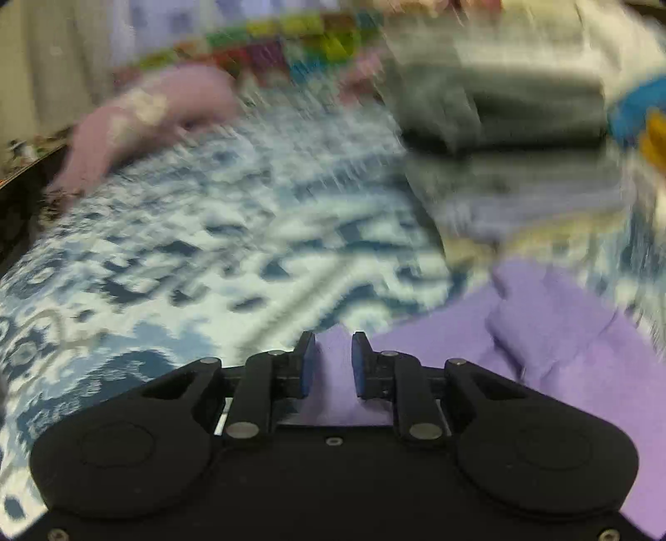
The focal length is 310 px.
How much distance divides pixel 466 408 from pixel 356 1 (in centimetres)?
160.5

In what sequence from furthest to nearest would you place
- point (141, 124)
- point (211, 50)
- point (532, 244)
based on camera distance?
point (211, 50), point (141, 124), point (532, 244)

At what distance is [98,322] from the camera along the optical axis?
0.242 meters

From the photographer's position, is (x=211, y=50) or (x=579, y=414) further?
(x=211, y=50)

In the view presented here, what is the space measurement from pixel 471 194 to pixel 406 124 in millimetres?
99

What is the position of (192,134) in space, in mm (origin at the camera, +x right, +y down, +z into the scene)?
(-424, -398, 799)

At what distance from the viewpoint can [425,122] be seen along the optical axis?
21.7 centimetres

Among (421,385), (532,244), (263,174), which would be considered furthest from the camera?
(263,174)

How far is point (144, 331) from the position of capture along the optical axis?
0.223m

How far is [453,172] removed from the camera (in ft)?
0.737

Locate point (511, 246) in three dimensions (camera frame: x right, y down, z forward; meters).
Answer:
(0.143, -0.017, 0.223)

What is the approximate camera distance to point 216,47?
1035 millimetres

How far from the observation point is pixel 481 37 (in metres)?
0.171

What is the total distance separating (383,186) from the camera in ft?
1.195

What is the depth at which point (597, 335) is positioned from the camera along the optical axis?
0.130m

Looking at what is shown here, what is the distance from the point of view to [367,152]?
0.480 metres

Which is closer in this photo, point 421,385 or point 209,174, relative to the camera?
point 421,385

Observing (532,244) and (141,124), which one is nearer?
(532,244)

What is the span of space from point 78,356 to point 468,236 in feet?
1.158

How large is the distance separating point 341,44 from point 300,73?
9.32 inches

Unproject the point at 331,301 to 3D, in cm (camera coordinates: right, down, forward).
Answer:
(-0.3, 2.4, 22.4)

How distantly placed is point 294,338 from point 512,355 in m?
0.137

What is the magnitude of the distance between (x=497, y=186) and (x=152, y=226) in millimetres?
425
